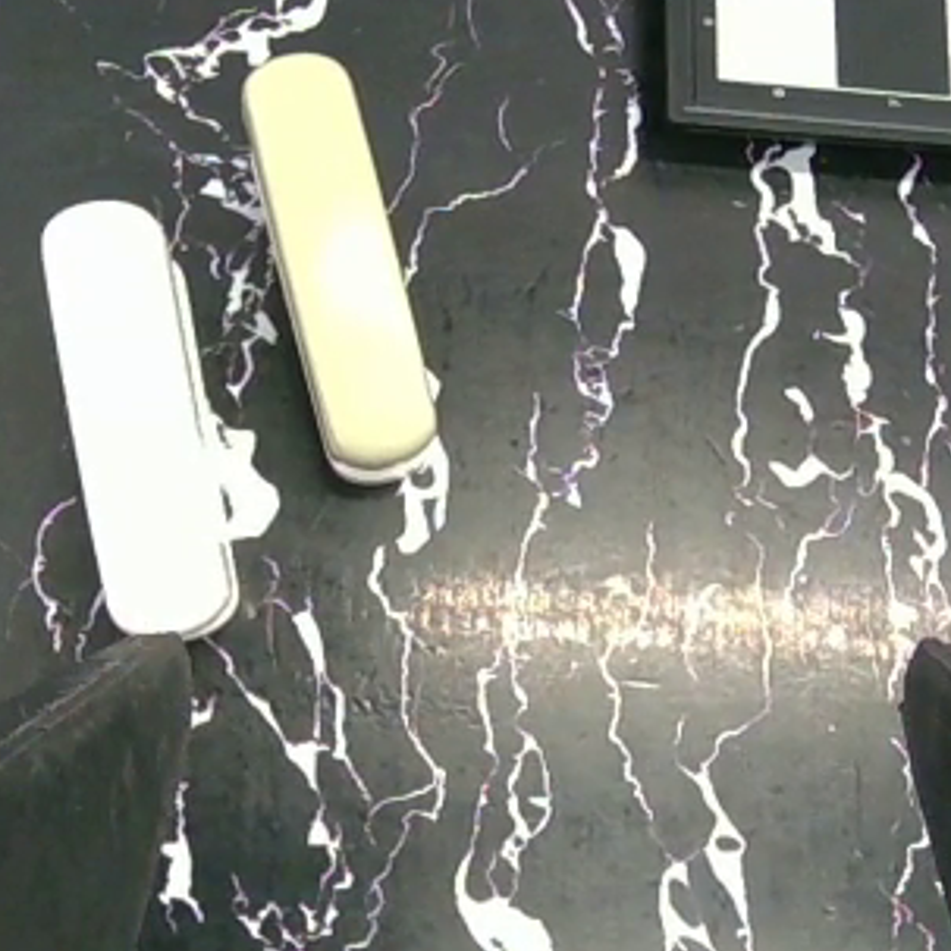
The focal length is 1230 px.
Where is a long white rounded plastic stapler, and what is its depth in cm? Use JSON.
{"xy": [139, 422], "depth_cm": 28.8}
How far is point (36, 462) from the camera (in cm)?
32.7
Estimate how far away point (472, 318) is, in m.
0.351
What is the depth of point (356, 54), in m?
0.360
